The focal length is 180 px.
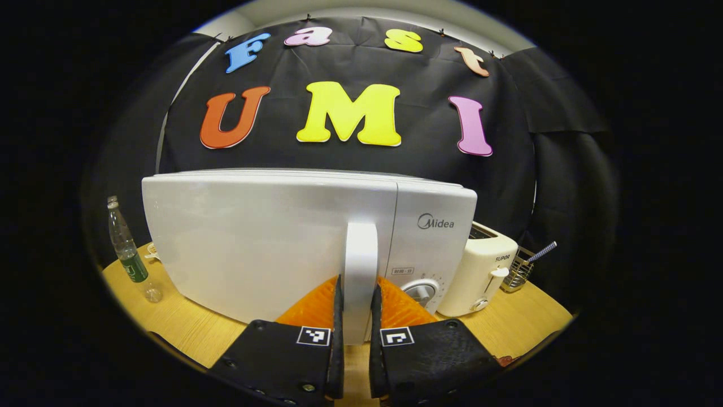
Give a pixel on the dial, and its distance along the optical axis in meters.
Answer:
(421, 291), 0.126 meters

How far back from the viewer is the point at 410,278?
129mm

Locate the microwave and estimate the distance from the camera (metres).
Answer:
[271, 237], 0.116 metres

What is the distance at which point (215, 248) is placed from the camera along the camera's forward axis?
118 millimetres

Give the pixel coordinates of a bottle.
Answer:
(127,255)

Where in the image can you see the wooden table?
(169,316)

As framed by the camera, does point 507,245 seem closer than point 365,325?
No

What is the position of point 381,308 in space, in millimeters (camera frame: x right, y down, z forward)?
(13, 66, 87)

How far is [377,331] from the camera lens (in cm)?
6.5

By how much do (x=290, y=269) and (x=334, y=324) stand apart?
65 millimetres

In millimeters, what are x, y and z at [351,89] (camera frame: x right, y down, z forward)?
(-25, -476, 524)

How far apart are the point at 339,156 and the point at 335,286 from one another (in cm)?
51.0

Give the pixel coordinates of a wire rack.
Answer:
(517, 272)

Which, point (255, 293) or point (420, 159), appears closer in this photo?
point (255, 293)

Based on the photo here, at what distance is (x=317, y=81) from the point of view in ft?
1.668

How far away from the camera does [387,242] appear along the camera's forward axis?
4.75 inches

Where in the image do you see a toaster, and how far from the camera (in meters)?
(480, 272), 0.187 meters

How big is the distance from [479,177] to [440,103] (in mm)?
350

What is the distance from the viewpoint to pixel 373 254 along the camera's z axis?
0.330ft

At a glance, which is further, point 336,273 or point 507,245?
point 507,245

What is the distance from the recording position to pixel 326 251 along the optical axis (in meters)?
0.120

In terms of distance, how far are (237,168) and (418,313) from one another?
0.674 meters

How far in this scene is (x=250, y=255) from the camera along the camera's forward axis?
0.119m
